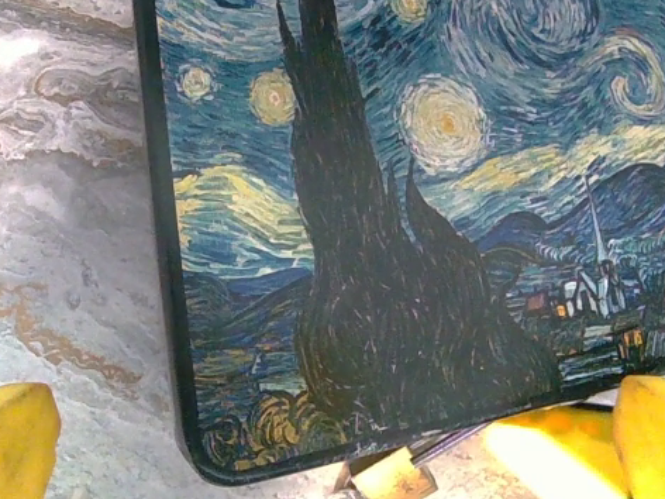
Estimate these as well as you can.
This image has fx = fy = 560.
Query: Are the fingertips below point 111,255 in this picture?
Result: yes
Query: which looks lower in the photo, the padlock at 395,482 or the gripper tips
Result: the padlock at 395,482
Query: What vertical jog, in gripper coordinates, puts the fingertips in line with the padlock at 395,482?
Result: 12.3 cm down
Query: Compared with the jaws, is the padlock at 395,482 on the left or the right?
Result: right
